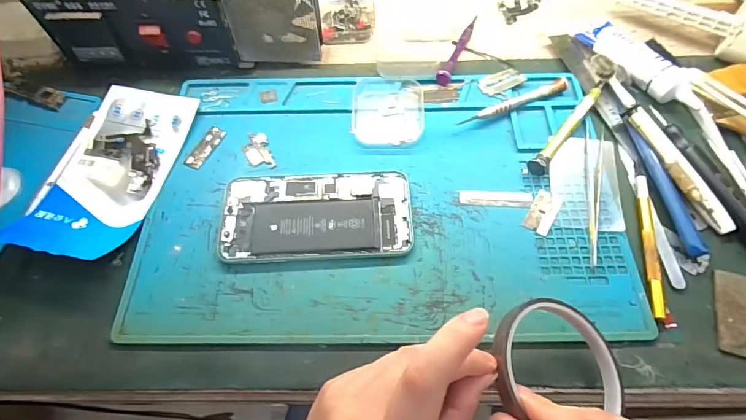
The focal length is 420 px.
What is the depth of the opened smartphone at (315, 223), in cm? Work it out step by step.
Edges: (220, 223), (410, 213)
Physical span across the line of sight: about 15.0 cm
Apparent span = sqrt((410 - 220)^2 + (223 - 213)^2) = 190 px
Distance from the camera = focal length * physical span / apparent span = 420 * 15.0 / 190 = 33.2 cm
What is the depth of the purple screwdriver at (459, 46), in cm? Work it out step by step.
Edges: (476, 15), (441, 86)
Physical span across the line of sight: about 7.9 cm
Apparent span = sqrt((476 - 441)^2 + (86 - 15)^2) = 79 px
Distance from the camera = focal length * physical span / apparent span = 420 * 7.9 / 79 = 42.0 cm
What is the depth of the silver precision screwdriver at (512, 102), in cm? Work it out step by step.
Edges: (460, 124), (568, 81)
Physical span across the line of sight: about 10.5 cm
Apparent span = sqrt((568 - 460)^2 + (124 - 81)^2) = 116 px
Distance from the camera = focal length * physical span / apparent span = 420 * 10.5 / 116 = 38.0 cm
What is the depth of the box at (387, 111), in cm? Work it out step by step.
Edges: (351, 112), (424, 111)
Physical span across the line of sight: about 6.6 cm
Apparent span = sqrt((424 - 351)^2 + (112 - 111)^2) = 73 px
Distance from the camera = focal length * physical span / apparent span = 420 * 6.6 / 73 = 38.0 cm
